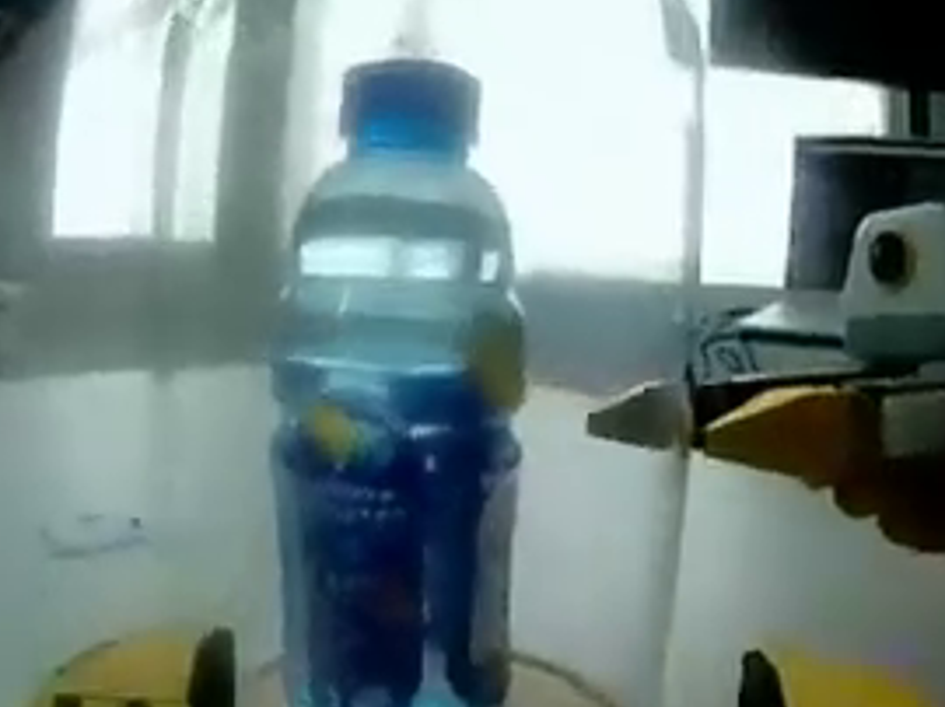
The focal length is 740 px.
If the bottle at [400, 320] and the blue cap at [400, 103] were moved into a crowded drawer, which would need the smaller clear patch, the blue cap at [400, 103] or the bottle at [400, 320]? The blue cap.
To fill a windowsill from end to end, which would you need a greater number of, the bottle at [400, 320] or the blue cap at [400, 103]? The blue cap.
